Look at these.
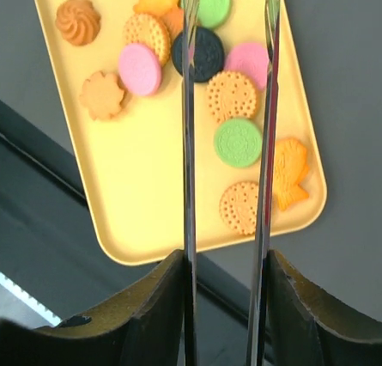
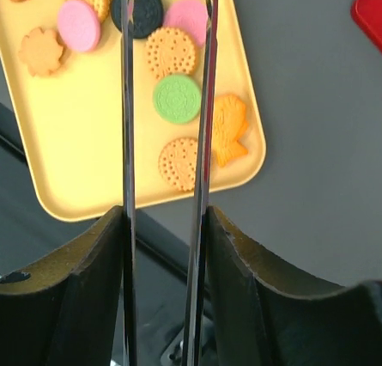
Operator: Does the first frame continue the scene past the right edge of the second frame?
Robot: no
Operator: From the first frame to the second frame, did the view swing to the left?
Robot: no
